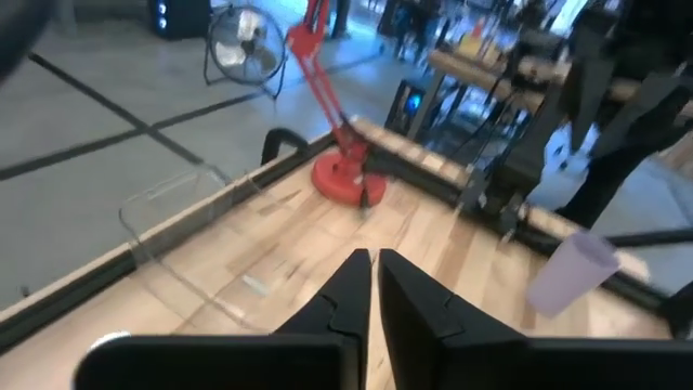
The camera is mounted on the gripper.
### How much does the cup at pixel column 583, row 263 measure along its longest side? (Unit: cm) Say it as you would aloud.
fifteen centimetres

